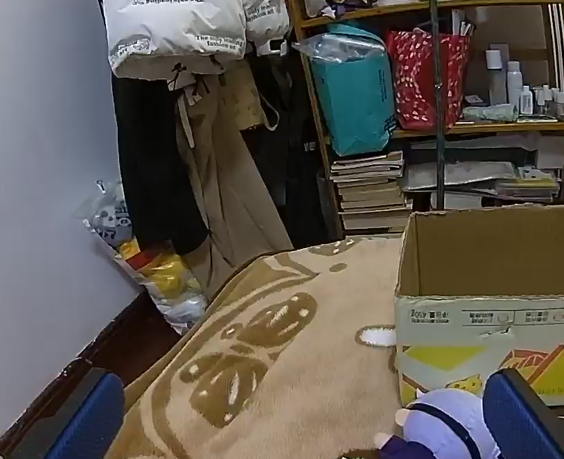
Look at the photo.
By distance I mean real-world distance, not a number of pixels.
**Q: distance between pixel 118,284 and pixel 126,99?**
Looks like 57.8cm.

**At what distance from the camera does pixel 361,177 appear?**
About 111.3cm from the camera.

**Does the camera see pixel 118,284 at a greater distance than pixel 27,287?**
Yes.

